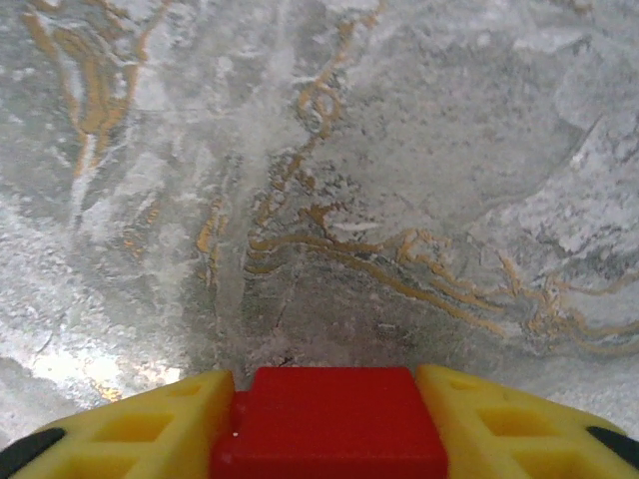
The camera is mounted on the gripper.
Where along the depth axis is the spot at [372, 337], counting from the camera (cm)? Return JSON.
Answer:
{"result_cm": 9.7}
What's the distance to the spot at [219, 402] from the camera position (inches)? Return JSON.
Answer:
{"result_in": 3.2}
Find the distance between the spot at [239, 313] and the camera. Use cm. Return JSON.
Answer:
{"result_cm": 9.6}
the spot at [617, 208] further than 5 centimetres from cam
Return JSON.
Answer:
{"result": true}
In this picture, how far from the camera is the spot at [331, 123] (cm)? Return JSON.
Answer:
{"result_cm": 8.7}
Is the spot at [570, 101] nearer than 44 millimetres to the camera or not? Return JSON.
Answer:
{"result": false}
